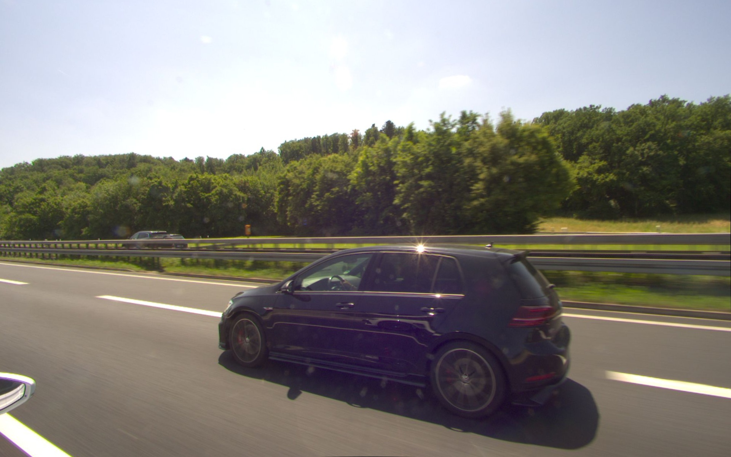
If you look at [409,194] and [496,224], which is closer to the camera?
[496,224]

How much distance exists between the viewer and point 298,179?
5515cm

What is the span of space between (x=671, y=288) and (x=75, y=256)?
31546mm

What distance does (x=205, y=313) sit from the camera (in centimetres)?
780

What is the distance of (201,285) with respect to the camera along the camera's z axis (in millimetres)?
12850

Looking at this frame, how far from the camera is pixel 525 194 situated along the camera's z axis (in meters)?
30.0

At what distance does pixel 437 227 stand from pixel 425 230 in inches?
145

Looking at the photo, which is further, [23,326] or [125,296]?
[125,296]

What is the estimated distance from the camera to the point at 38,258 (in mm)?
27305

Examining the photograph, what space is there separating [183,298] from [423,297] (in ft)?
26.7

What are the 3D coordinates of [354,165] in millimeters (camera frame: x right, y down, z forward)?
(-1546, -9188, 50943)

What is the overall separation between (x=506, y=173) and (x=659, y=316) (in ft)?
81.3

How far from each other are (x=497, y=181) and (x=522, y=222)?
4.04 meters

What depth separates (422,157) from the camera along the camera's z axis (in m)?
39.4

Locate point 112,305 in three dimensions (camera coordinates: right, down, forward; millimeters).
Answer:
(-5946, 1574, 8756)

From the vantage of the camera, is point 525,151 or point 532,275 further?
point 525,151

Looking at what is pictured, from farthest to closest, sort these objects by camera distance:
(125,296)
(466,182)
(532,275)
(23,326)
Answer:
(466,182) > (125,296) > (23,326) > (532,275)

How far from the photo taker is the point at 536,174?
30.3m

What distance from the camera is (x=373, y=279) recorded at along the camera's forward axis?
147 inches

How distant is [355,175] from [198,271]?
30.0 meters

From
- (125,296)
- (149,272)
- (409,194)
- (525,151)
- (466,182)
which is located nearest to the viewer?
(125,296)

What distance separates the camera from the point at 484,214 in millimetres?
30991

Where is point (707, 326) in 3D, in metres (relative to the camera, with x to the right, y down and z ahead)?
(6.11, 1.57, 6.68)
